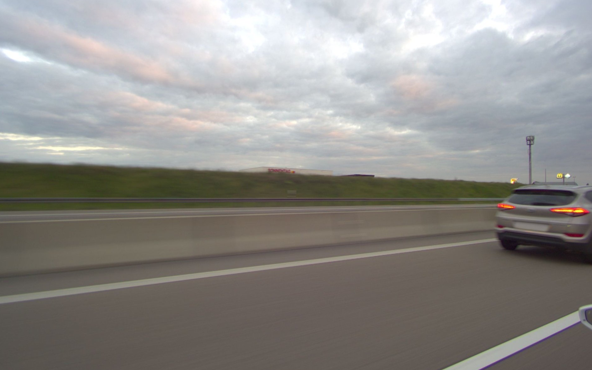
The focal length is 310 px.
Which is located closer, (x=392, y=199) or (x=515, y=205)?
(x=515, y=205)

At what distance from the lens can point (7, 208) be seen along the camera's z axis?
18.8m

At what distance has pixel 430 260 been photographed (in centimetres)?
647

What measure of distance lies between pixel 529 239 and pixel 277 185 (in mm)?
29179

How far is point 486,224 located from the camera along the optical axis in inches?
211

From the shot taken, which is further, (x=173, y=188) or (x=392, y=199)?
(x=392, y=199)

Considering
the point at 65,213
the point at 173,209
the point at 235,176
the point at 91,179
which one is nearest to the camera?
the point at 65,213

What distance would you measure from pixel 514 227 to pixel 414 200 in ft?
121

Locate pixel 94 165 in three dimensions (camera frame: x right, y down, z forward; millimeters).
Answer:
(-17926, -1709, 27623)

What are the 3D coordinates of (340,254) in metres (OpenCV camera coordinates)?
(0.99, 1.49, 6.85)

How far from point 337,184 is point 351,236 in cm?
2997

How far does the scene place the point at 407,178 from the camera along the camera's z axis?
161 feet

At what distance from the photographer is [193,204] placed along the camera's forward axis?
26082 millimetres

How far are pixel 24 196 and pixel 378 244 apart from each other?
25.3 m

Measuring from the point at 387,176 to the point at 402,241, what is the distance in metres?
39.4

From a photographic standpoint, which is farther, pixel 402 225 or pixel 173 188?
pixel 173 188

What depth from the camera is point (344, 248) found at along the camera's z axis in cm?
753

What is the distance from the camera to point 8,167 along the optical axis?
2366 centimetres

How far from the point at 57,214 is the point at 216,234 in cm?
1524

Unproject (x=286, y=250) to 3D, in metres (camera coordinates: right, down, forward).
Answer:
(-0.22, 1.46, 7.11)

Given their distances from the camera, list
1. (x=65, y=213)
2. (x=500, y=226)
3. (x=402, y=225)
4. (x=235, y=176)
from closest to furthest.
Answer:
1. (x=500, y=226)
2. (x=402, y=225)
3. (x=65, y=213)
4. (x=235, y=176)

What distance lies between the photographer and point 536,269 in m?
5.20

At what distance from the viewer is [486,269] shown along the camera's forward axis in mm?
5684
